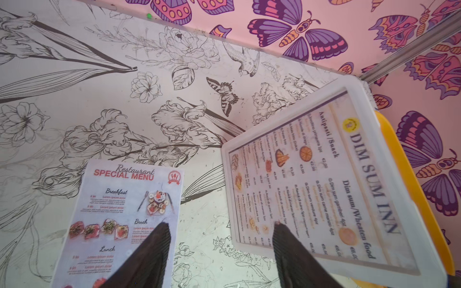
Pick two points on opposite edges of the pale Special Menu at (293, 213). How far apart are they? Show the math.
Physical span ≈ 19.8 cm
Edges: (236, 235), (382, 180)
Apparent span = sqrt((382 - 236)^2 + (235 - 180)^2) = 156 px
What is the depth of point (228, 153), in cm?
29.8
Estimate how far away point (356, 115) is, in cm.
14.9
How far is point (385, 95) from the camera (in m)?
0.593
